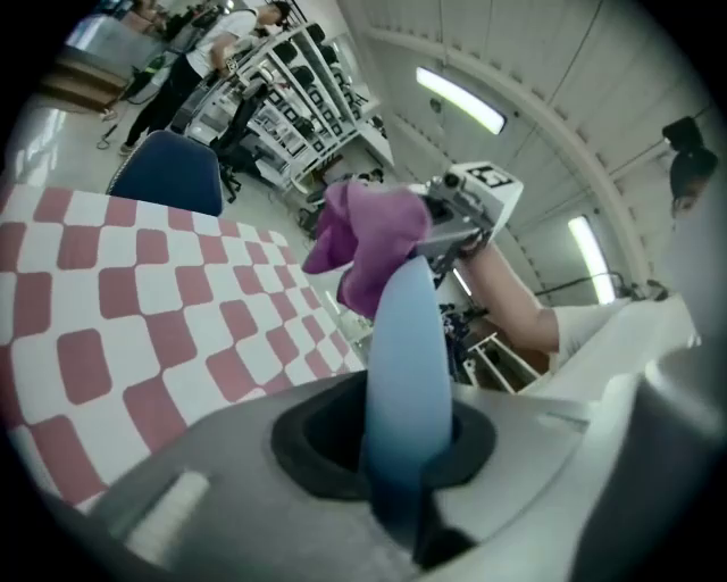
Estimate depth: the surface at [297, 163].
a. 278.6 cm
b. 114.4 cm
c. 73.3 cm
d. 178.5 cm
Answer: a
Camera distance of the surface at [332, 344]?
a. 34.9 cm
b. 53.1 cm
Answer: b
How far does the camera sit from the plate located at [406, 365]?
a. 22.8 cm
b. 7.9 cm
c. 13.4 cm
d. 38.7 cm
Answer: b
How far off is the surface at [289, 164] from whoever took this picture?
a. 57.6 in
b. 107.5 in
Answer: b
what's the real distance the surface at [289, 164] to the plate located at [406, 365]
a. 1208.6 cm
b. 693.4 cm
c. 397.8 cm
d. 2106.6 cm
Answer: c
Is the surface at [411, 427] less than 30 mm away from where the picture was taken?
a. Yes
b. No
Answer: b
